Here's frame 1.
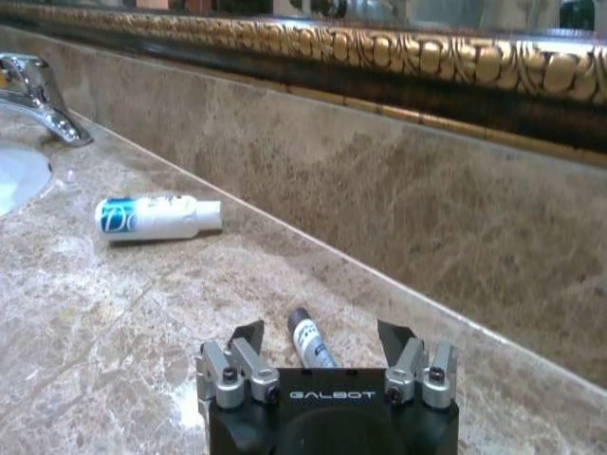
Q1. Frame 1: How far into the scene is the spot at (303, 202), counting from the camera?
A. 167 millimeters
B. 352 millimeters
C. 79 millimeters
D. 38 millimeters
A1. B

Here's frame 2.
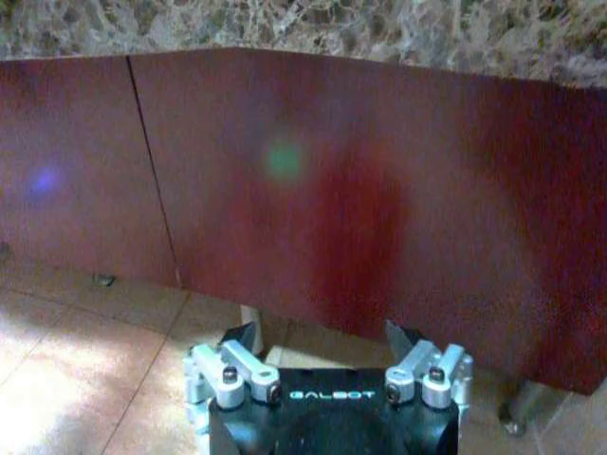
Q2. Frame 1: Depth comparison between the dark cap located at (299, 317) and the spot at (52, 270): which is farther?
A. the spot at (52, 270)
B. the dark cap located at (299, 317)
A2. A

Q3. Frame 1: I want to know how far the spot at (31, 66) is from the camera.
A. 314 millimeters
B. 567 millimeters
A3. B

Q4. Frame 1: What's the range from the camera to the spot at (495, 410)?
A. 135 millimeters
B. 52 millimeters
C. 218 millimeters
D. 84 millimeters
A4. C

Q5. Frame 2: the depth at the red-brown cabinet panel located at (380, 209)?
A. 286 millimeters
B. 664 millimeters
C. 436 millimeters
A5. C

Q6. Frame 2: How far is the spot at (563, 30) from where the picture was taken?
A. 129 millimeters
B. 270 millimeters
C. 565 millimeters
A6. B

